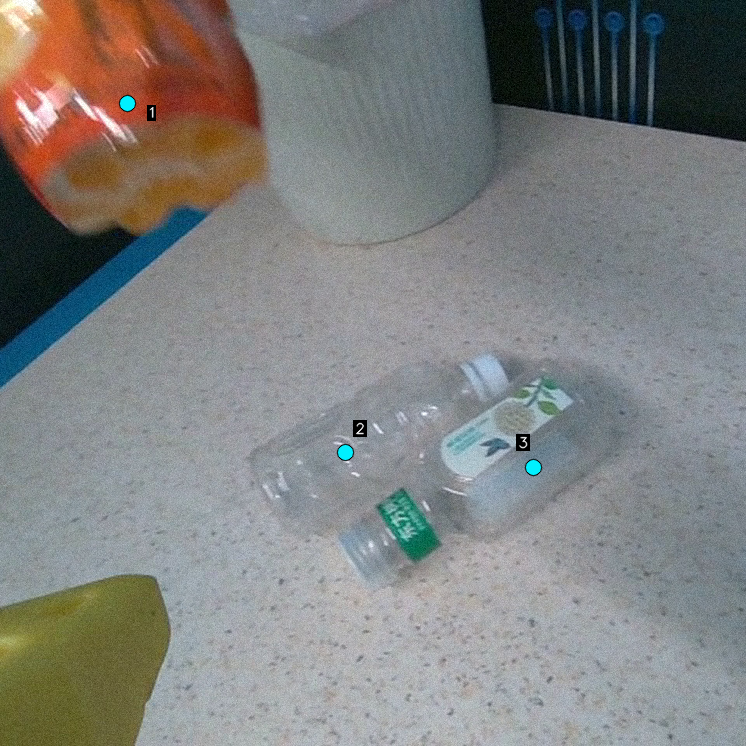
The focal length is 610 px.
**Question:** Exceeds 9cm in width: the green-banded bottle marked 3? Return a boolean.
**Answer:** false

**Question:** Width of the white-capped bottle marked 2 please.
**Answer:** 5.4cm

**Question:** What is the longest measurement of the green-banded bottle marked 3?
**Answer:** 15.4cm

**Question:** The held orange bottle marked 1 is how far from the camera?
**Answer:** 13.5cm

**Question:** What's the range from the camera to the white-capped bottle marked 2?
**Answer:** 34.4cm

